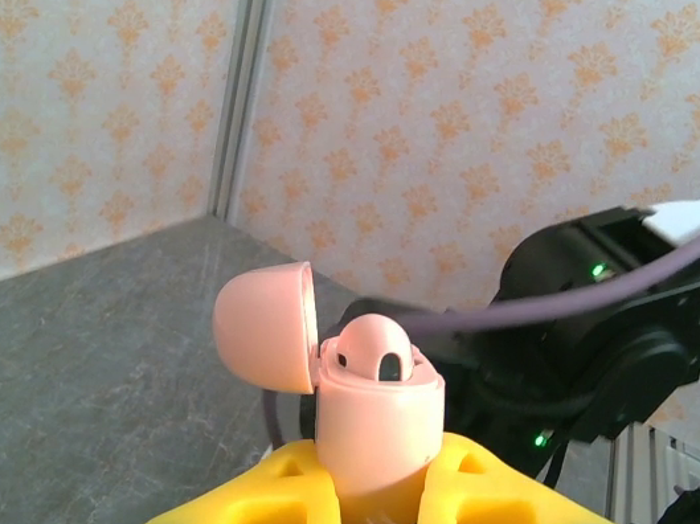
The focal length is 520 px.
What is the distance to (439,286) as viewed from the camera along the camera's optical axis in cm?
79.3

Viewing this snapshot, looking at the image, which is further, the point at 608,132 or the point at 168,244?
the point at 168,244

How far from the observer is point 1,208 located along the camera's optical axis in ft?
1.993

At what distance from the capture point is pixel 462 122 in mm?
708

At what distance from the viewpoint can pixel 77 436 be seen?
459 mm

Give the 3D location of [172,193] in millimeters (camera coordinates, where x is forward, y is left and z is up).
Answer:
(840, 280, 108)

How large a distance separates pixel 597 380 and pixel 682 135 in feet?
1.750

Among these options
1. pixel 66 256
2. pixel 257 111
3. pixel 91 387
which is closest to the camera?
pixel 91 387

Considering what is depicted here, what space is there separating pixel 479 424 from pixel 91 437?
379 millimetres

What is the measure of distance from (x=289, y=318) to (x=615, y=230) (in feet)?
0.660

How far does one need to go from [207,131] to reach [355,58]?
0.872ft

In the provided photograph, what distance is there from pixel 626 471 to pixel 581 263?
1.739ft

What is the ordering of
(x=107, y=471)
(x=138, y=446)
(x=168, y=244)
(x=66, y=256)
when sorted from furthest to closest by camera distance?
(x=168, y=244)
(x=66, y=256)
(x=138, y=446)
(x=107, y=471)

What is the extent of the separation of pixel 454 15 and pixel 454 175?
0.205m

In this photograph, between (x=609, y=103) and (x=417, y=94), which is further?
(x=417, y=94)

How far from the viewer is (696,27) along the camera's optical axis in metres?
0.561

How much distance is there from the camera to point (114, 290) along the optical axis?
25.63 inches

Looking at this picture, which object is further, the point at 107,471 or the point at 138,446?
the point at 138,446

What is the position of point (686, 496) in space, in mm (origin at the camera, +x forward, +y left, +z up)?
(398, -271, -189)

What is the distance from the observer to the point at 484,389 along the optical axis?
20.8 centimetres

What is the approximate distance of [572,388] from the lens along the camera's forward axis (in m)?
0.202

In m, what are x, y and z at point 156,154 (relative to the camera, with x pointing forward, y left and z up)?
(0.778, 0.282, 0.158)

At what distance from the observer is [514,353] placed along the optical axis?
227mm
